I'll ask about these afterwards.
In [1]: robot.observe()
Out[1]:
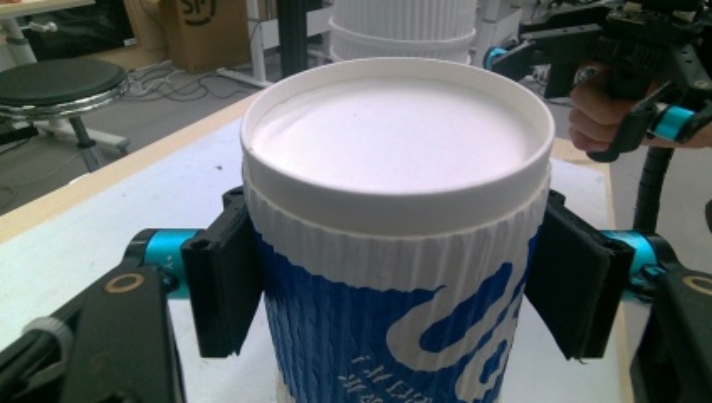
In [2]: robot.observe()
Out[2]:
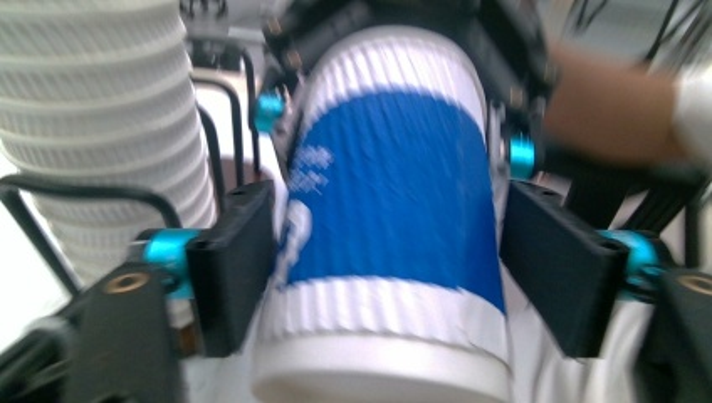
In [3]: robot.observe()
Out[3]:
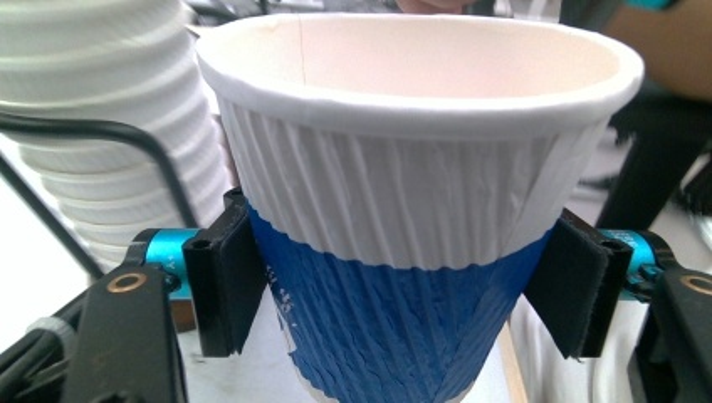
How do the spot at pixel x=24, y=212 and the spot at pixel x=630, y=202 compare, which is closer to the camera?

spot at pixel x=24, y=212

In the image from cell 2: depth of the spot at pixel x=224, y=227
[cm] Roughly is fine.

7

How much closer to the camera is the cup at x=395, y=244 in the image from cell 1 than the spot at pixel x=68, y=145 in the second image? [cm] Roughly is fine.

7

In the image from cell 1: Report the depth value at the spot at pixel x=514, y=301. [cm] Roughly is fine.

8

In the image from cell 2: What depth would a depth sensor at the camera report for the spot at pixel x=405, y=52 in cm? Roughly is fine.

13

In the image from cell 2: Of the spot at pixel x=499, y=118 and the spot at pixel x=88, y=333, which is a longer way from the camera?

spot at pixel x=499, y=118

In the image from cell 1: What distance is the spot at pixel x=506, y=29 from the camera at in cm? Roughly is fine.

263

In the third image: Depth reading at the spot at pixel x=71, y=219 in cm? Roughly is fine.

16

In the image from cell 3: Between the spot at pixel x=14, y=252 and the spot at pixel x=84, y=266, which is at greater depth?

spot at pixel x=14, y=252

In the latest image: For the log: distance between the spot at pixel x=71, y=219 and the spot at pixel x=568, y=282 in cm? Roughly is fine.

19

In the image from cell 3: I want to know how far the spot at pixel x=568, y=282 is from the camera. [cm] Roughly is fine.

8

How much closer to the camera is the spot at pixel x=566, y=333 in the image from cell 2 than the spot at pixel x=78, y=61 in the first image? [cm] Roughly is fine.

98

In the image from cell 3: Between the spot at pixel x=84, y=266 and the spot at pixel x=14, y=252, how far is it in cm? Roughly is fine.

9

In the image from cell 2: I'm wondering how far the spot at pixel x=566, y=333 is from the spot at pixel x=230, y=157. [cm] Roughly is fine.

34

